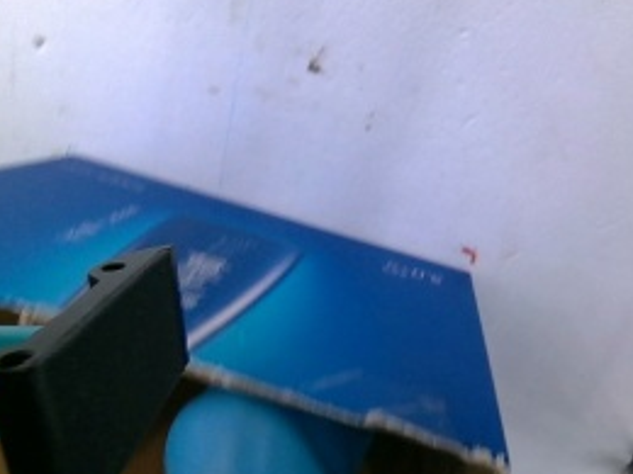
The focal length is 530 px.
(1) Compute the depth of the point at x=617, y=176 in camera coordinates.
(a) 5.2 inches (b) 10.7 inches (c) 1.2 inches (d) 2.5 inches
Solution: b
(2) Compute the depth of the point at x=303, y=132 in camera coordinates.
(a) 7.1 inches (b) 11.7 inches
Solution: b
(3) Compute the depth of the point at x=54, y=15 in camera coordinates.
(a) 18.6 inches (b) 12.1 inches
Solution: b
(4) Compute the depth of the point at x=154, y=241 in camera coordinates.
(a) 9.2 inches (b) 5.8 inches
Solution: a
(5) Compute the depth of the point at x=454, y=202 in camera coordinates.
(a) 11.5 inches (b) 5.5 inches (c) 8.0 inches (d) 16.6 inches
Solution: a
